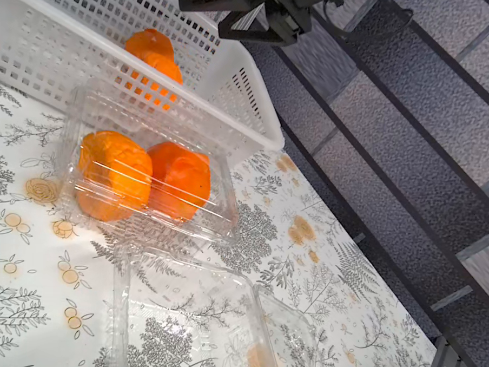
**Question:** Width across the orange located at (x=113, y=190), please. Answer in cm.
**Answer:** roughly 5.7 cm

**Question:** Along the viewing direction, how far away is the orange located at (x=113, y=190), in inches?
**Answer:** roughly 11.7 in

